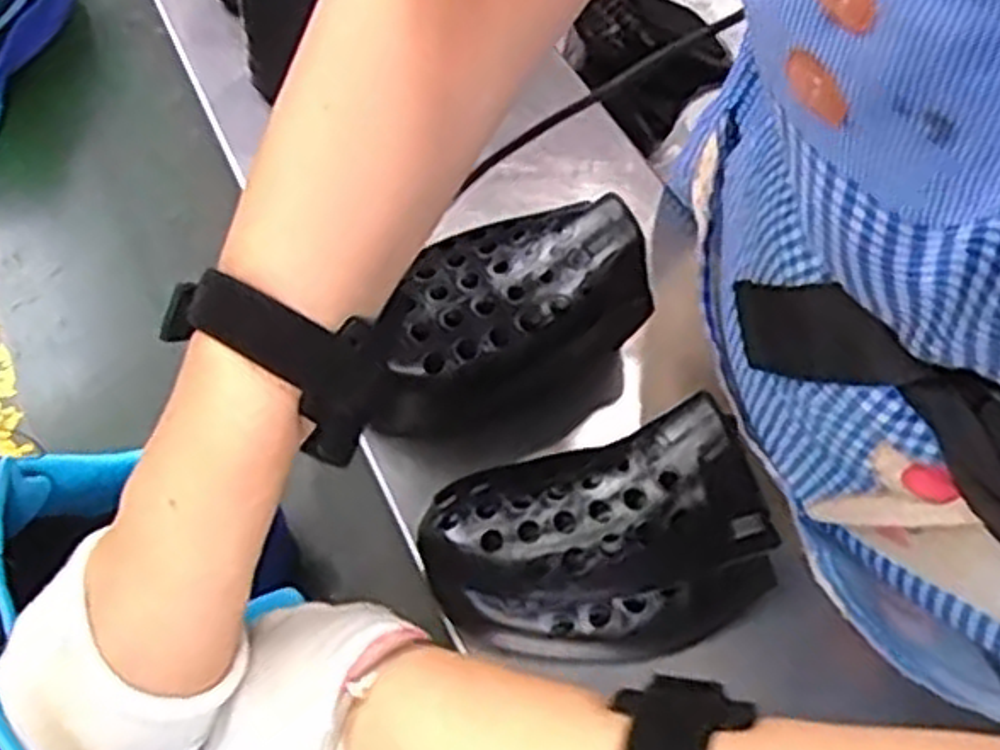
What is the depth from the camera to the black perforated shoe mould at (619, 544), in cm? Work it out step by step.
Opposite edges: (441, 608), (763, 494)
Physical span across the line of sight ≈ 15.0 cm
Apparent span = sqrt((763 - 441)^2 + (608 - 494)^2) = 342 px
Focal length ≈ 1000 px
Depth = focal length * physical span / apparent span = 1000 * 15.0 / 342 = 43.9 cm
